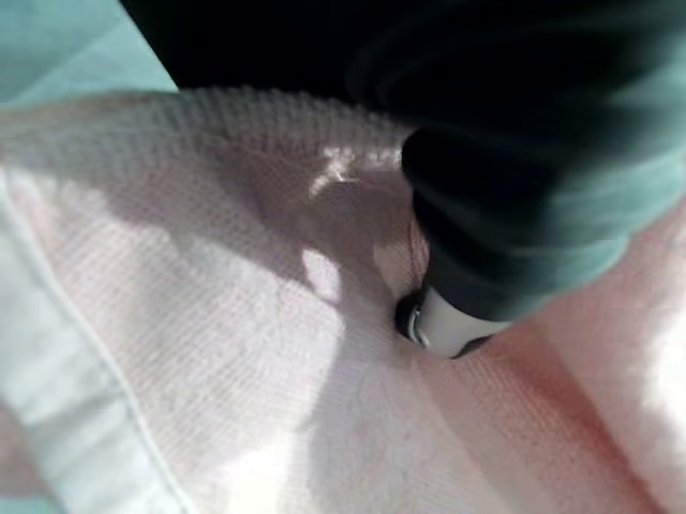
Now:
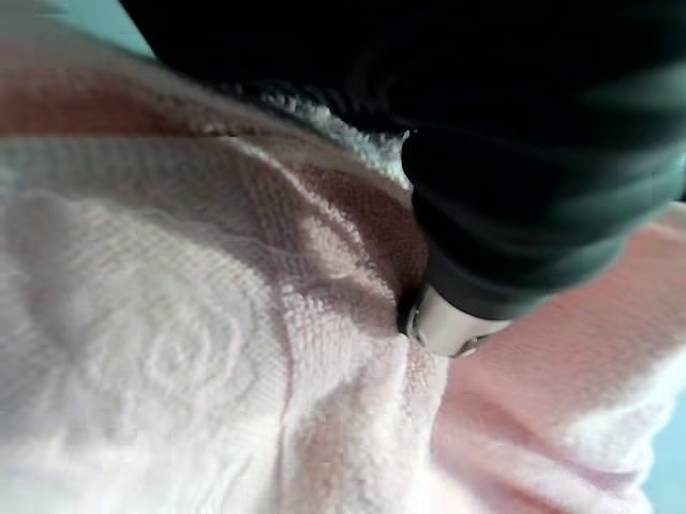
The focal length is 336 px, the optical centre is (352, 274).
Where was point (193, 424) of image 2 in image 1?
out of view
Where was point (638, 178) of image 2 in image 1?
on the gripper
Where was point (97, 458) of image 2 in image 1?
out of view
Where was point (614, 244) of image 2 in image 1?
on the gripper
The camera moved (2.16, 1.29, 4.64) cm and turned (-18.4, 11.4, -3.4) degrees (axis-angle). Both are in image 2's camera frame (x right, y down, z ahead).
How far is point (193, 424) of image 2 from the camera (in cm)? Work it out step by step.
Same point in image 1: out of view, so can't triangulate
Depth by eye ≈ 12.2 cm
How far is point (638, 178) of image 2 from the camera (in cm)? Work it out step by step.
Same point in image 1: it moves with the camera, so can't triangulate
Depth by eye ≈ 5.5 cm
